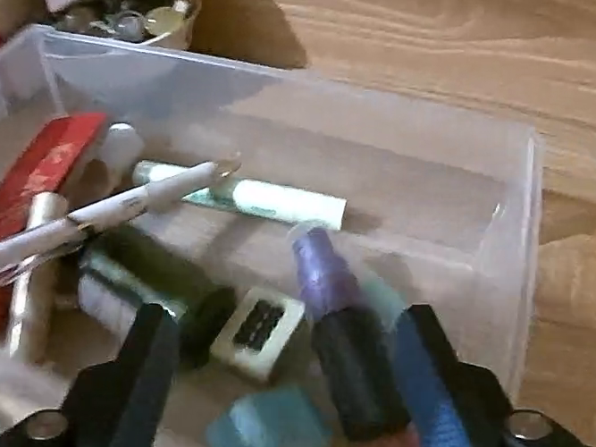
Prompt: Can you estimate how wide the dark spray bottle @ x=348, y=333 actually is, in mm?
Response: approximately 25 mm

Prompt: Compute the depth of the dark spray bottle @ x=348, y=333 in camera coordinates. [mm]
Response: approximately 186 mm

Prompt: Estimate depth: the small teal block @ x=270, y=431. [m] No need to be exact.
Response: approximately 0.16 m

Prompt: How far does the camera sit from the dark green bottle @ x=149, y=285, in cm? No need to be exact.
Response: approximately 19 cm

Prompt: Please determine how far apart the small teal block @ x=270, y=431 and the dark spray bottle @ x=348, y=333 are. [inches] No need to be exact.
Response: approximately 2 in

